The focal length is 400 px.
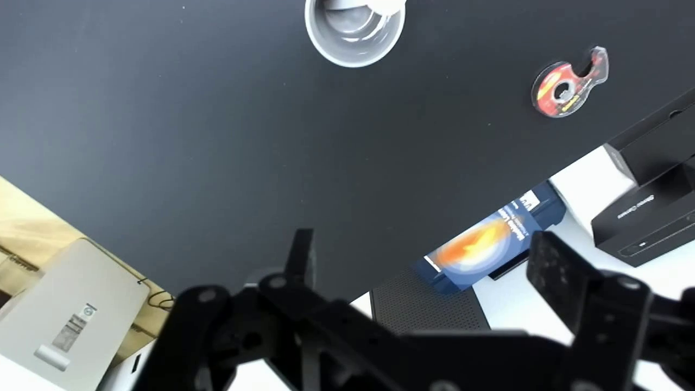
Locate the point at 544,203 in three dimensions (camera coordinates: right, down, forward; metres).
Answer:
(0.455, 0.015, 0.931)

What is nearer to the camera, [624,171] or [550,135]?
[550,135]

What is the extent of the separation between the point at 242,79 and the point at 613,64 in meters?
0.458

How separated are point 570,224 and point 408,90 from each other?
2.290 ft

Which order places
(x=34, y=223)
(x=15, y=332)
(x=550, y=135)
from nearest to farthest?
(x=550, y=135)
(x=15, y=332)
(x=34, y=223)

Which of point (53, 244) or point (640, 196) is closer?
point (640, 196)

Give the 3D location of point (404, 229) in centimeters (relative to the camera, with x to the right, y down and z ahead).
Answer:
(8.3, 5.0, 61.0)

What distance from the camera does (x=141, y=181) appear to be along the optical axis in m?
0.553

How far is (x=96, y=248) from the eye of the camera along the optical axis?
1532mm

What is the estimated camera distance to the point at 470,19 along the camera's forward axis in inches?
18.20

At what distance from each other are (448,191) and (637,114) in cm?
26.3

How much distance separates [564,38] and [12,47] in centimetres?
64.7

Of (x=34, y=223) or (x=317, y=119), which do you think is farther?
(x=34, y=223)

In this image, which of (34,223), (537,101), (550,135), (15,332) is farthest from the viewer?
(34,223)

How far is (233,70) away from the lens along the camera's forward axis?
0.482 meters

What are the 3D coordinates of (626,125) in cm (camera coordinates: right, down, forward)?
(37.1, -9.7, 53.6)

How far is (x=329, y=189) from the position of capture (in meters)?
0.569

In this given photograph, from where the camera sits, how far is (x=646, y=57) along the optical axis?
0.491m

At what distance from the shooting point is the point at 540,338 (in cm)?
9.6

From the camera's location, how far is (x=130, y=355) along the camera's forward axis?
180.3cm

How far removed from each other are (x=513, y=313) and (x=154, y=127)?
0.865 m

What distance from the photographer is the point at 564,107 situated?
50.5 cm

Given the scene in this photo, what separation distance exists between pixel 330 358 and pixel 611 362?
57 millimetres
